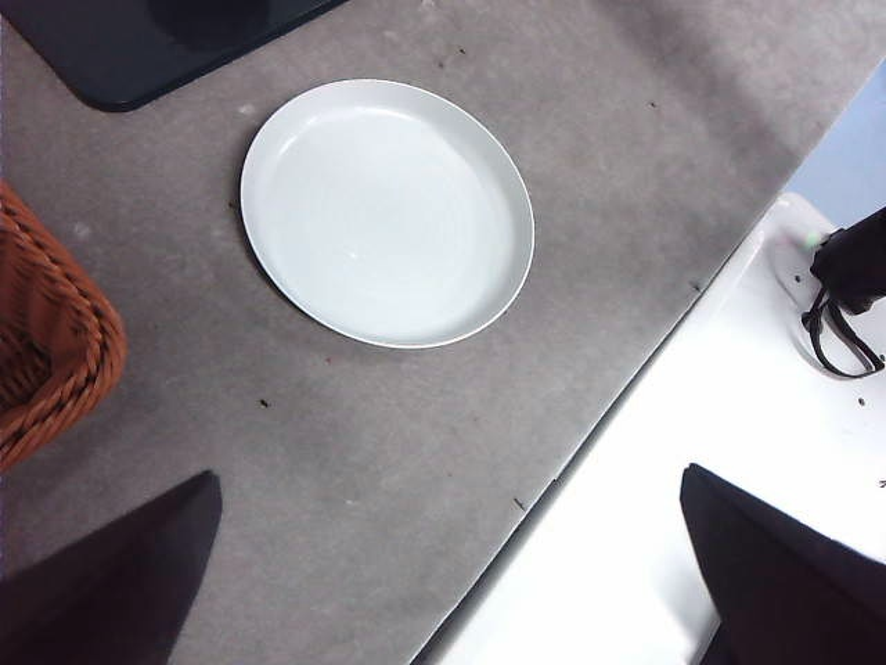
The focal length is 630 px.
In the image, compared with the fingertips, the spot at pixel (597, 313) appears higher.
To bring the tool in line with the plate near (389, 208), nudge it left.
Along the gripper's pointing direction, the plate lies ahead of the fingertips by 0.307 m.
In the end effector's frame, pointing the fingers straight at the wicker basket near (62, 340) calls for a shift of 0.180 m left and 0.034 m down.
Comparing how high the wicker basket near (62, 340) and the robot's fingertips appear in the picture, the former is higher.
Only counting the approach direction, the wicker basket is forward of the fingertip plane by 0.166 m.
